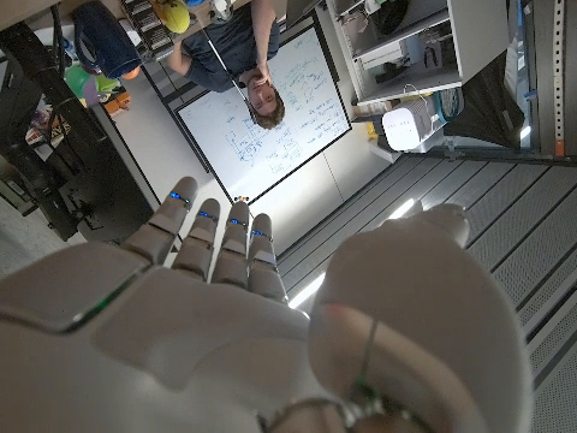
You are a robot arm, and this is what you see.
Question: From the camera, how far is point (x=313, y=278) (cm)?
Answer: 208.9 centimeters

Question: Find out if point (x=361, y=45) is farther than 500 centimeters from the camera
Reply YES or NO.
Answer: NO

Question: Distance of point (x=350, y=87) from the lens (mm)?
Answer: 2393 millimeters

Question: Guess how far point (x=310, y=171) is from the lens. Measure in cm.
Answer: 245.2 centimeters

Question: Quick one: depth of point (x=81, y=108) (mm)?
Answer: 419 millimeters

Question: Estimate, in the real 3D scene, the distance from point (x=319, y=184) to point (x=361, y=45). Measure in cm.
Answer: 109.9 centimeters

